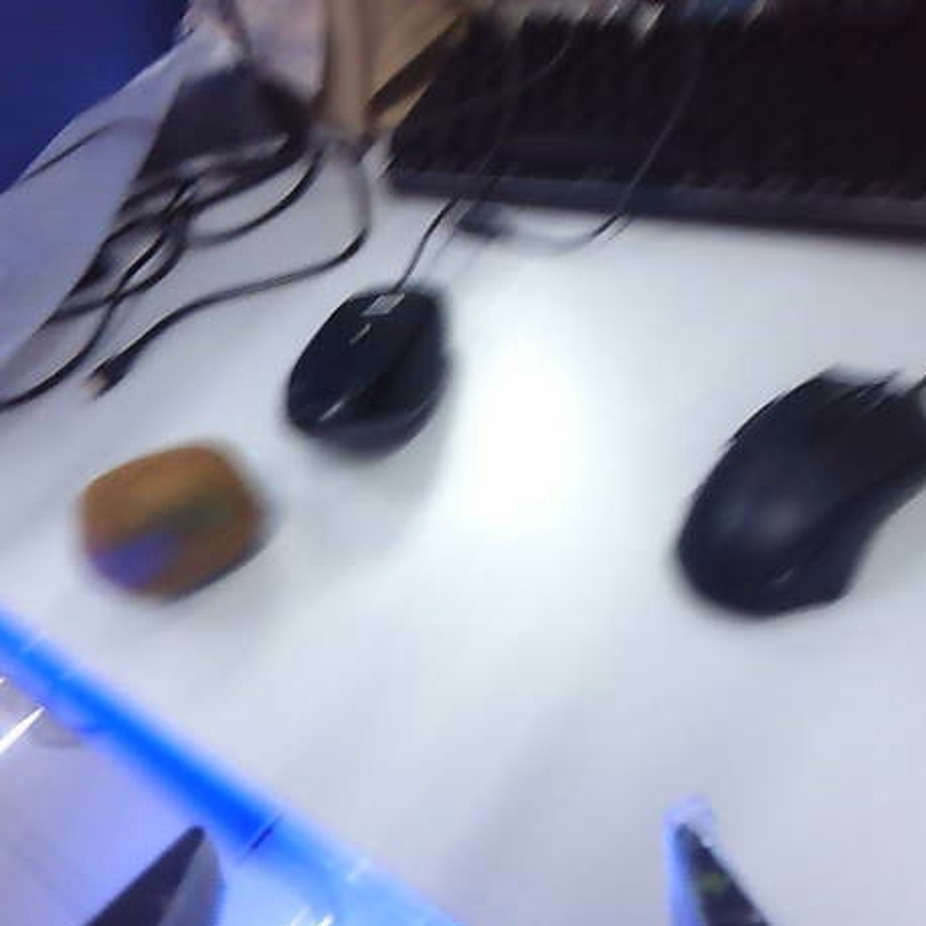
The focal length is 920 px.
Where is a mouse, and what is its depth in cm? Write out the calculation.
Position in the image: (821, 466)
Opposite edges: (736, 435), (870, 539)
Span in the image = sqrt((870 - 736)^2 + (539 - 435)^2) = 170 px
Actual span: about 6.0 cm
Depth = focal length * actual span / span in the image = 920 * 6.0 / 170 = 32.5 cm
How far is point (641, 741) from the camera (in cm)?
31.0
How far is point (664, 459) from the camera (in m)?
0.384
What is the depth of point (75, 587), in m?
0.399
